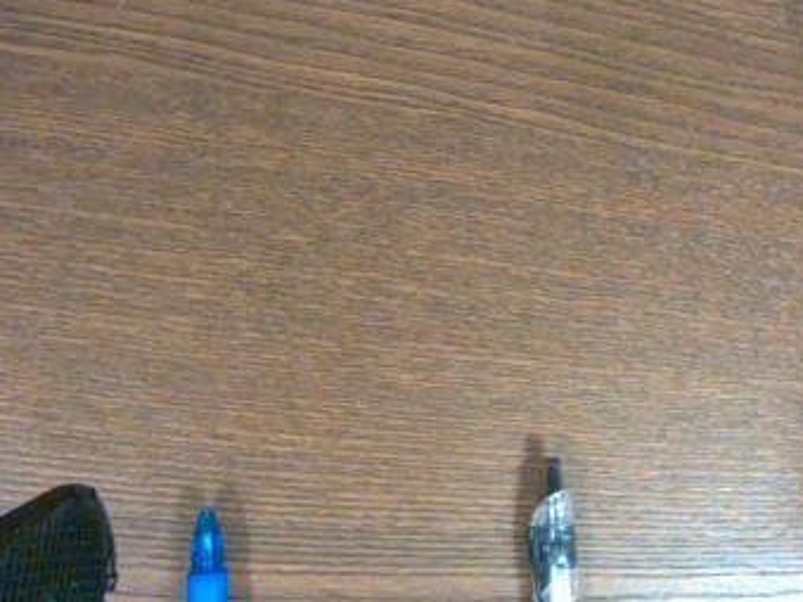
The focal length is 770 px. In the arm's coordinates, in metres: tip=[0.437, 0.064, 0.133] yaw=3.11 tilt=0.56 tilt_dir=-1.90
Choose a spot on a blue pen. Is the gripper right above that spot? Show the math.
Blue pen: pixel (204, 574)
Going straight down, the gripper lands at: (407, 396)
Gap right in the image: about -0.056 m
Gap up in the image: about -0.048 m
Image right, in the arm's axes = (cos(yaw), sin(yaw)) = (cos(3.11), sin(3.11)) = (-1.000, 0.032)
Image up, in the arm's axes = (-sin(yaw), cos(yaw)) = (-0.032, -1.000)
Move = gap right * image right + gap up * image up = -0.056 * (-1.000, 0.032) + (-0.048) * (-0.032, -1.000) = (0.058, 0.046) m
New position = tip + move = (0.437, 0.064) + (0.058, 0.046) = (0.495, 0.110) m
Length of the move = sqrt(0.058^2 + 0.046^2) = 0.074 m
Lined up (within 0.02 m)? 0.074 >= 0.02, so no
